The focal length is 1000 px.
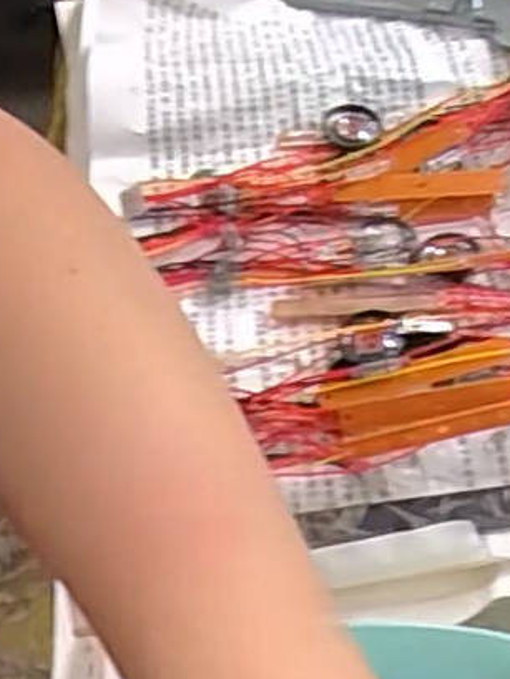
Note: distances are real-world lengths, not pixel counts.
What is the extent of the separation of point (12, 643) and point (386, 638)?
6.53 inches

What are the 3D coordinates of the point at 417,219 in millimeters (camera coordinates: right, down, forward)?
(74, -54, 451)

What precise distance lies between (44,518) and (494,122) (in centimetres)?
31.8

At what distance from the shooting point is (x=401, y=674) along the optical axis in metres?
0.292

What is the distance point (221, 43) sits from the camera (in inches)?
20.72

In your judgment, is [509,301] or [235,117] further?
[235,117]

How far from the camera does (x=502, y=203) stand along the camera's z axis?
45.0 cm

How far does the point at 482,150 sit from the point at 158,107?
0.154 m

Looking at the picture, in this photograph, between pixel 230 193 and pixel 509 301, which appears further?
pixel 230 193

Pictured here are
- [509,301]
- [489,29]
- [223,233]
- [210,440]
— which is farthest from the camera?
[489,29]

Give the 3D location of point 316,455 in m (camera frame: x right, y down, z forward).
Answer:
(0.025, 0.046, 0.393)

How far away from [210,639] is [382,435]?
0.179 meters

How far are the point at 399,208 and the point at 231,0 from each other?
0.561ft

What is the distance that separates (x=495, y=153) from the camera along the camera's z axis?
461 mm

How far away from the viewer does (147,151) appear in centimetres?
48.3

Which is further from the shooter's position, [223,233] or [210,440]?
[223,233]

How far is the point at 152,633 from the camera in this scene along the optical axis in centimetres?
21.7

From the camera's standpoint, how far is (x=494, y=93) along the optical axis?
47.6cm

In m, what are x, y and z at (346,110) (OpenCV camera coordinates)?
(0.044, -0.109, 0.482)

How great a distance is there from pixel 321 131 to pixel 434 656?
0.892ft

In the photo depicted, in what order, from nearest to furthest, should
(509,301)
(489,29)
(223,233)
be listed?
(509,301) < (223,233) < (489,29)

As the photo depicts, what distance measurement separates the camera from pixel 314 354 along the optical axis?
412 mm

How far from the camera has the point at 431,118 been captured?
1.551 feet
